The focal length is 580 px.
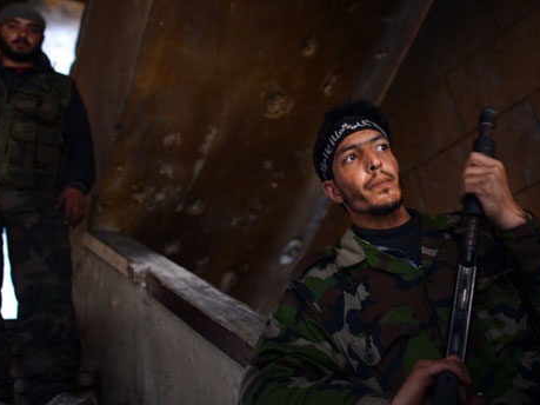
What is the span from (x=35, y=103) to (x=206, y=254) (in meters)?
1.33

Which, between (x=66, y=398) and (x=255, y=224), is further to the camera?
(x=255, y=224)

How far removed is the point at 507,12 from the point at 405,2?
0.69 m

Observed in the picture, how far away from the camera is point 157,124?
2.88 m

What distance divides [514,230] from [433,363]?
368 mm

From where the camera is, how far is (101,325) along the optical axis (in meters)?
2.67

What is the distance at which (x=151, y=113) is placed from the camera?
2.84 m

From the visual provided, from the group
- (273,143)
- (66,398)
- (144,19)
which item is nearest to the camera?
(66,398)

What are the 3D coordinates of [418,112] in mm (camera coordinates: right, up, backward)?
(756, 459, -2956)

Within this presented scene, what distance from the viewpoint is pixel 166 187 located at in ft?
10.1

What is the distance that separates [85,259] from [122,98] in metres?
0.83

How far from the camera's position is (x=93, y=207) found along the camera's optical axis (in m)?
2.90

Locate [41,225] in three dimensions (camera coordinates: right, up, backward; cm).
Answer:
(-88, -9, -231)

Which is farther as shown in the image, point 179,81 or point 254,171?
point 254,171

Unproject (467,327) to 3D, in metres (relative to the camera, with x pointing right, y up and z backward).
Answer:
(0.35, -0.22, -1.02)

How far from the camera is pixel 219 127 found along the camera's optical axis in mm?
3060

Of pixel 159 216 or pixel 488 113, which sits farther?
pixel 159 216

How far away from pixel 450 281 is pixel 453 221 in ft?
0.62

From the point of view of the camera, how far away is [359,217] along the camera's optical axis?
1400mm

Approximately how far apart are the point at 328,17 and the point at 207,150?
0.92m

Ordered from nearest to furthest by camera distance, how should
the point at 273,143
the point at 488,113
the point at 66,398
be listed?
the point at 488,113, the point at 66,398, the point at 273,143

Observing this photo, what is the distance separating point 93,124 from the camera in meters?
3.10

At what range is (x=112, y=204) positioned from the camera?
2935mm
